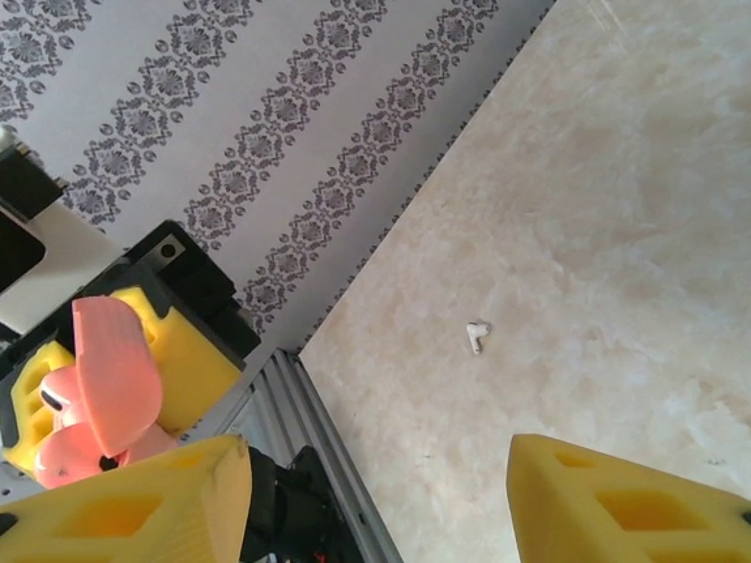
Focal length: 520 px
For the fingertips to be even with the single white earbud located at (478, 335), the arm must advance 14.4 inches.
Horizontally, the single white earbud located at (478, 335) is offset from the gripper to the right.
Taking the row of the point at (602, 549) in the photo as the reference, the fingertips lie above it.
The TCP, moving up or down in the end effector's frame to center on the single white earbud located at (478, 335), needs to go 8.5 inches down.
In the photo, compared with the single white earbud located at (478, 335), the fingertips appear lower.
